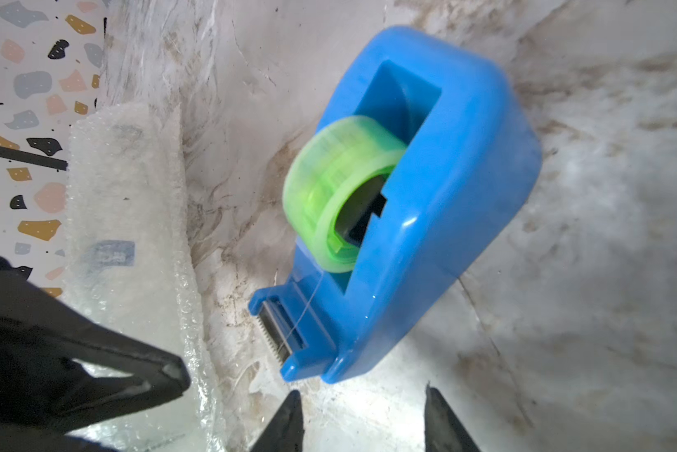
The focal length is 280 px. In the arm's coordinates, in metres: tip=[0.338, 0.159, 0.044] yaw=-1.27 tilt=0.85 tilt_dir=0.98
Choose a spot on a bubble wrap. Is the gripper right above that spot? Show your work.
Bubble wrap: pixel (128, 276)
Spot straight below the gripper: (406, 382)
Gap right in the picture ~ -0.205 m
Gap up in the picture ~ 0.047 m
Picture right, in the arm's axes = (cos(yaw), sin(yaw)) = (cos(-1.27), sin(-1.27)) = (0.296, -0.955)
Picture up, in the arm's axes = (-sin(yaw), cos(yaw)) = (0.955, 0.296)
Move = gap right * picture right + gap up * picture up = -0.205 * (0.296, -0.955) + 0.047 * (0.955, 0.296) = (-0.016, 0.210) m
Goal = tip + move = (0.338, 0.159) + (-0.016, 0.210) = (0.322, 0.369) m
Distance to move = sqrt((-0.016)**2 + 0.210**2) = 0.211 m
Lined up (within 0.02 m)? 0.211 >= 0.02, so no
